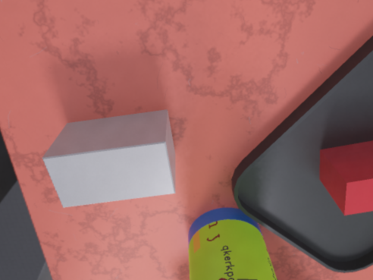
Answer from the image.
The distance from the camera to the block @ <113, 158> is 18.6 centimeters.
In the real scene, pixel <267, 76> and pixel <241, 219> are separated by 12.0 centimeters, point to point.
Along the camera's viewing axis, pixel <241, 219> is 26.0 centimeters out.
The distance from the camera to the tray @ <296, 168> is 25.0 centimeters.
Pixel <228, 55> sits 20.8 centimeters from the camera.
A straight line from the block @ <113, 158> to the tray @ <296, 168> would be 14.7 centimeters long.
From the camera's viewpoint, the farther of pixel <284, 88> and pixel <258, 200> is pixel <258, 200>.
